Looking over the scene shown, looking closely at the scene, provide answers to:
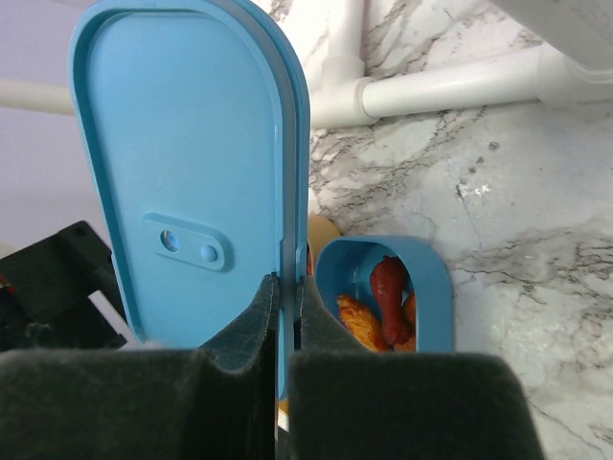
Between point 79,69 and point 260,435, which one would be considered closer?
point 260,435

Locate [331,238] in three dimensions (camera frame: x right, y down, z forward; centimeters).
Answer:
(1.9, 0.5, 32.2)

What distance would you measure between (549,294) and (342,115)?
18.3 cm

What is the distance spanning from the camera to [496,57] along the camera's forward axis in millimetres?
197

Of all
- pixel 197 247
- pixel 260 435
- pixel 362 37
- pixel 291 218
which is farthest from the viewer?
pixel 362 37

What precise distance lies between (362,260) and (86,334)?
215 mm

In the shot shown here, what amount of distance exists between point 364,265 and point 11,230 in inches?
28.55

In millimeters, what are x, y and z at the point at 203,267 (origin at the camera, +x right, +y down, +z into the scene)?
(-46, 15, 164)

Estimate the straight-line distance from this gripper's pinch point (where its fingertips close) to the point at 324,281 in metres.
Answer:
0.160

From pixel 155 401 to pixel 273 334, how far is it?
57 mm

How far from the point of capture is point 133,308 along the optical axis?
19.7cm

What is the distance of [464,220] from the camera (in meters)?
0.245

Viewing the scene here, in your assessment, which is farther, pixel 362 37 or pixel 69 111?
pixel 69 111

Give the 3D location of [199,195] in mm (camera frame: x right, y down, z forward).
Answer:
(-43, -15, 148)

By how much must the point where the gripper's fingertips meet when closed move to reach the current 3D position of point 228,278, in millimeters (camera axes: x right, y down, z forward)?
(-29, 0, 11)

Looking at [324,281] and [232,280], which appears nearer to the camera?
[232,280]

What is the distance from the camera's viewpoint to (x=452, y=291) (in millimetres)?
254

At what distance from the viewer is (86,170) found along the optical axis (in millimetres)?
780

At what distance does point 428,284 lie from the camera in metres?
0.234

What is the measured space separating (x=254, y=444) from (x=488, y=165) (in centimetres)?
21.8

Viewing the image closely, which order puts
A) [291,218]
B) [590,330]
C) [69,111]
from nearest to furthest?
[291,218]
[590,330]
[69,111]

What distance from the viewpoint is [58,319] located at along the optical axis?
0.824 feet

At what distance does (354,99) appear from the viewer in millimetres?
270

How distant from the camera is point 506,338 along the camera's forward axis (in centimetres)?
22.8

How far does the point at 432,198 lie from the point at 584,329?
0.382ft

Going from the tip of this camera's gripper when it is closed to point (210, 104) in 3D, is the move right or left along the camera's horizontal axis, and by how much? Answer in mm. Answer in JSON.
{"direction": "left", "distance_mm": 28}

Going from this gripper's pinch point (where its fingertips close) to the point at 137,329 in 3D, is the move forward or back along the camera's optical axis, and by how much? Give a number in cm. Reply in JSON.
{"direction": "forward", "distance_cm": 5.3}
